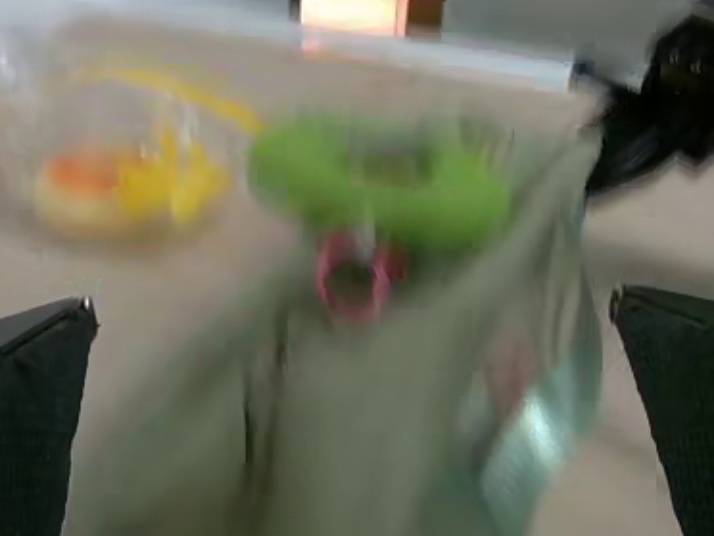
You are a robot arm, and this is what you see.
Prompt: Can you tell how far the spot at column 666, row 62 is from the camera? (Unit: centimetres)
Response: The depth is 32.1 centimetres.

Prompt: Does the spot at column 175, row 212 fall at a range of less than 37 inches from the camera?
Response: Yep.

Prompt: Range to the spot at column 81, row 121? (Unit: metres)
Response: The depth is 0.468 metres.

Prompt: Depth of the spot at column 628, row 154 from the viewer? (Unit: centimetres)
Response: It's 31.2 centimetres away.

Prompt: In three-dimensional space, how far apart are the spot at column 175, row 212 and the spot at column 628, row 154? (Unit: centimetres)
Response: That's roughly 24.7 centimetres.

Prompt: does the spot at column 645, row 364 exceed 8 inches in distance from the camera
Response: Nope.

